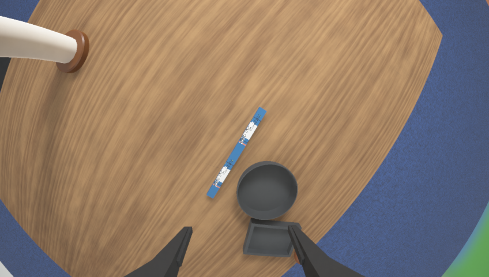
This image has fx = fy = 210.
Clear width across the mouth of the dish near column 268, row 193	10.4 centimeters
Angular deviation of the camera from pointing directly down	10°
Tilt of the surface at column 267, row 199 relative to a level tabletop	0°
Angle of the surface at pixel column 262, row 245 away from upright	90°
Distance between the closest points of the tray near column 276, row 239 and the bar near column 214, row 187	8.4 centimeters
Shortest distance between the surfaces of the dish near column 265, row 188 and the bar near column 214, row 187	2.0 centimeters
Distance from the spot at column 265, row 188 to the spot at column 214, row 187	9.1 centimeters
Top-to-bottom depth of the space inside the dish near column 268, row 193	2.6 centimeters
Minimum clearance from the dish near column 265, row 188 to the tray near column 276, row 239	1.5 centimeters
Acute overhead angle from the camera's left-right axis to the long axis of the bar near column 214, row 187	59°
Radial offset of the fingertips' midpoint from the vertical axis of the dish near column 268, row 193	8.6 centimeters
